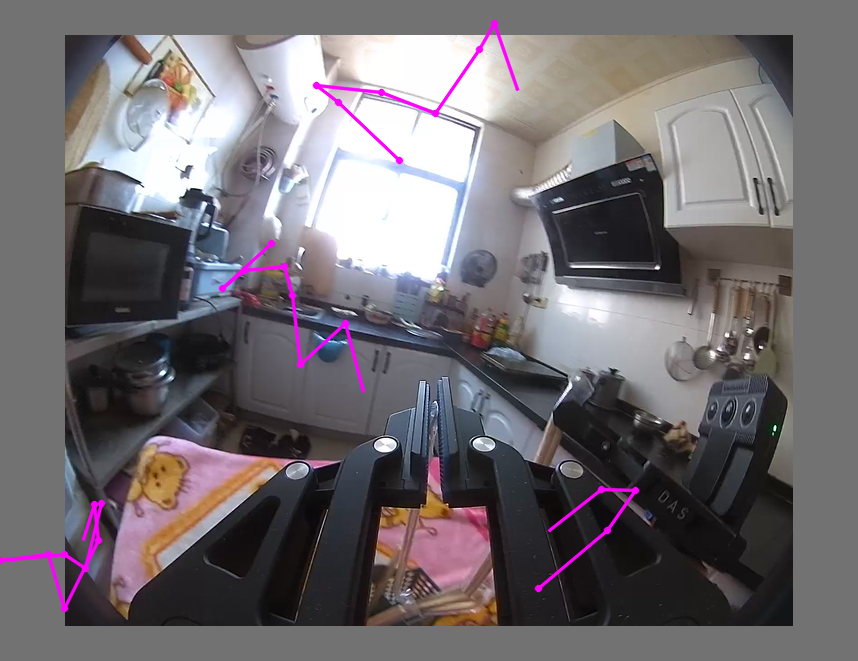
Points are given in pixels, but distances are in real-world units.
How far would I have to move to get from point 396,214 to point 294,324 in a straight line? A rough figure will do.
1.2 m

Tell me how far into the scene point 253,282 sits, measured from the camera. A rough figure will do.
1.6 m

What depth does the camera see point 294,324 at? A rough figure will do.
1.4 m

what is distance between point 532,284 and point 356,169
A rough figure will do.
1.6 m

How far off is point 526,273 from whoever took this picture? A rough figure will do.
2.0 m

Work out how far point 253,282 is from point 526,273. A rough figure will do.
2.0 m

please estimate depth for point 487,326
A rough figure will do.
1.9 m

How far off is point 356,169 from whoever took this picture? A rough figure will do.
2.0 m

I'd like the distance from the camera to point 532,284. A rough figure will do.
2.0 m

